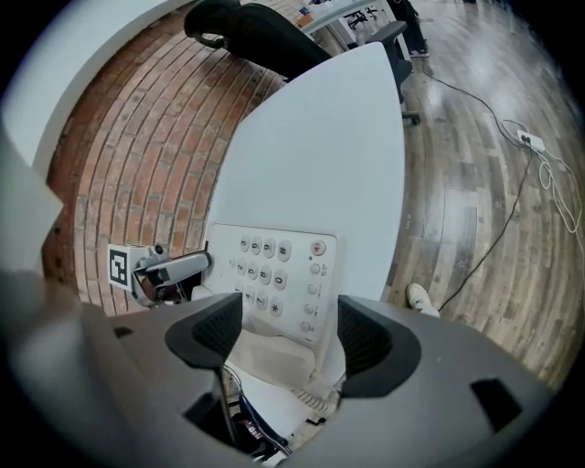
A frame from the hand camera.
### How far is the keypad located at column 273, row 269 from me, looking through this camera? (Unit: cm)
13.5 cm.

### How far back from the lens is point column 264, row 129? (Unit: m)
0.311 m.

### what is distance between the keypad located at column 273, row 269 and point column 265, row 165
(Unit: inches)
8.7 in.

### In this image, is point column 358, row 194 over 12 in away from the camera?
No.

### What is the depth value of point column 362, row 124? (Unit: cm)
13.6 cm.

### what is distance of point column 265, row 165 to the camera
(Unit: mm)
267 mm.

